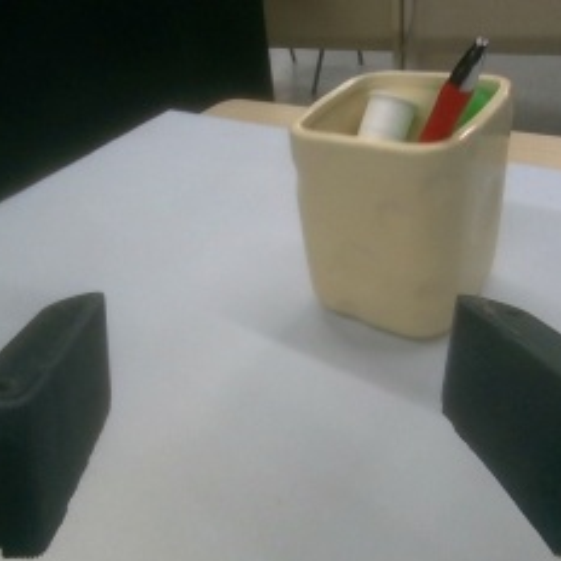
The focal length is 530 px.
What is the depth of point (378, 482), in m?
0.221
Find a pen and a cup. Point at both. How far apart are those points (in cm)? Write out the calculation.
Pen: at (455, 90), depth: about 19.3 cm
Cup: at (397, 199), depth: about 22.1 cm
Gap in the image plane: about 3.8 cm
Depth gap = 22.1 - 19.3 = 2.8 cm
Total distance = sqrt(gap in the image plane^2 + depth gap^2) = sqrt(3.8^2 + 2.8^2) = 4.7 cm
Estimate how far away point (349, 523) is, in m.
0.209
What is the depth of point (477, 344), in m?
0.089
